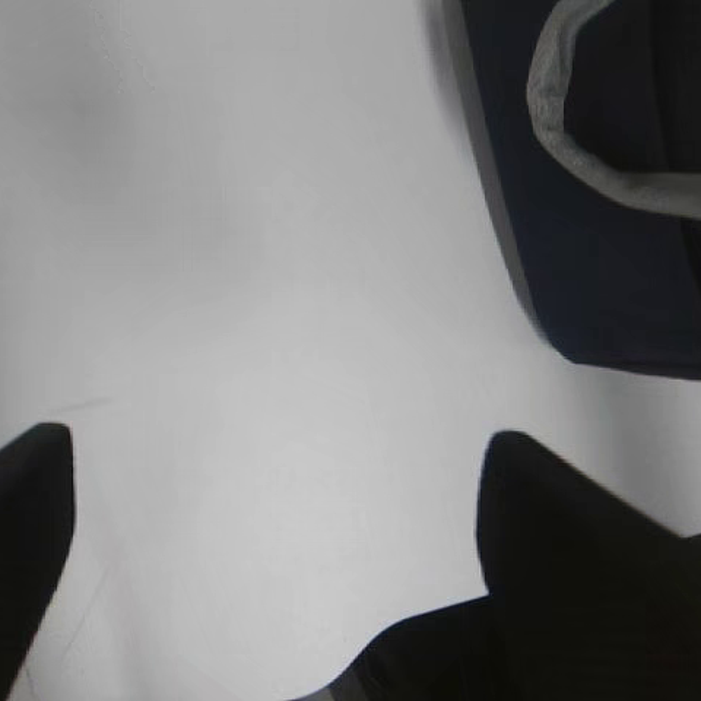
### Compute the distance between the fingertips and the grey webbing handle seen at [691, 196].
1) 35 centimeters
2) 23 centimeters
2

